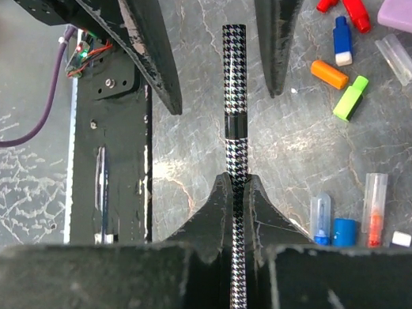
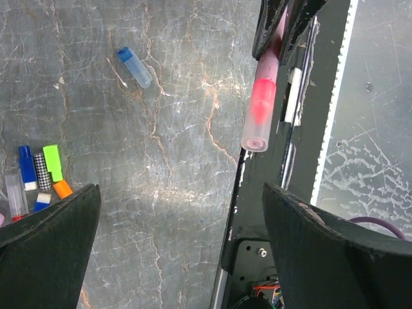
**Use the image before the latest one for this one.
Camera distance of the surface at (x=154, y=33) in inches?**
4.2 inches

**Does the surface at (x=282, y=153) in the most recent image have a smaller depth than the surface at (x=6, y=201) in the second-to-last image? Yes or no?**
Yes

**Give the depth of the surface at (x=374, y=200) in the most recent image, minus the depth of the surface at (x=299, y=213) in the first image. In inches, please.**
6.9 inches

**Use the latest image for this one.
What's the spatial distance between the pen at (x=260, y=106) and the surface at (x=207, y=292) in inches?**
11.2 inches

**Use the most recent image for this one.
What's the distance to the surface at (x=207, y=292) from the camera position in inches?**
13.6 inches

